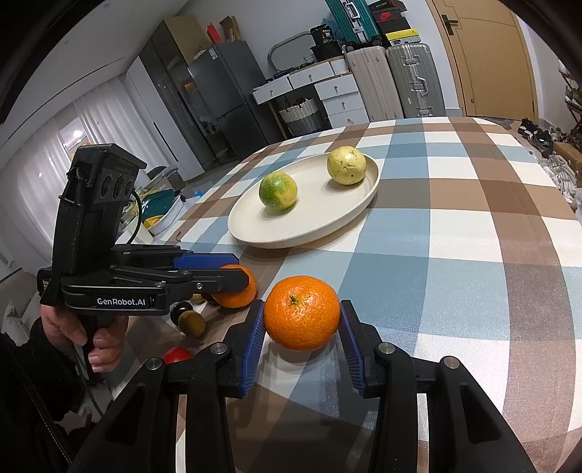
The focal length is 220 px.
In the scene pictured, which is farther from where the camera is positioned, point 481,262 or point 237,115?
point 237,115

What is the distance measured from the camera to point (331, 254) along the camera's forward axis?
0.20 metres

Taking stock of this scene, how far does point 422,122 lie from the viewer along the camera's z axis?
37.5 centimetres

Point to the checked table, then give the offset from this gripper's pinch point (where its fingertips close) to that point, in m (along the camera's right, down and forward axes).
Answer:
[473, 255], offset (0.134, -0.034, 0.008)

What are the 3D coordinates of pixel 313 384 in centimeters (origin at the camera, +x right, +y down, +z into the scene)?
(0.7, 8.3, 12.3)

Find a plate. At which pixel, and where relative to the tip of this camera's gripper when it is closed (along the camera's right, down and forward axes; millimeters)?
[309,233], offset (6, -53, 62)

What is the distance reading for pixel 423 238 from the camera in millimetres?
170

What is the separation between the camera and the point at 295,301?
105 mm

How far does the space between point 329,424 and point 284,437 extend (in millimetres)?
30

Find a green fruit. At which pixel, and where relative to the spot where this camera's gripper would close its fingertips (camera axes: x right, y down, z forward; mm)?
(277, 190), offset (-29, -109, 124)

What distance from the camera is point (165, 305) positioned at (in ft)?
0.37

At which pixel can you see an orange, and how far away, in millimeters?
[302, 313], 103 millimeters

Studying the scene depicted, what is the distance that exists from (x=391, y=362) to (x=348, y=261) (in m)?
0.12

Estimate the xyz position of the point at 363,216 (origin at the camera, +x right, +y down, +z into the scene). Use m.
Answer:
(0.064, -0.036, 0.221)

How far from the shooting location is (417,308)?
5.20 inches

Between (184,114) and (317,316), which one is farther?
(184,114)

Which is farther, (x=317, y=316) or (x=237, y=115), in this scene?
(x=237, y=115)

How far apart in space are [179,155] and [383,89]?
2.97 metres

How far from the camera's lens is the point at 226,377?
0.07 metres

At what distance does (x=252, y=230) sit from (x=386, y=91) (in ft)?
5.68

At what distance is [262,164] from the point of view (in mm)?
505

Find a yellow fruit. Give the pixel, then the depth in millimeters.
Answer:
(346, 165), 237 millimeters
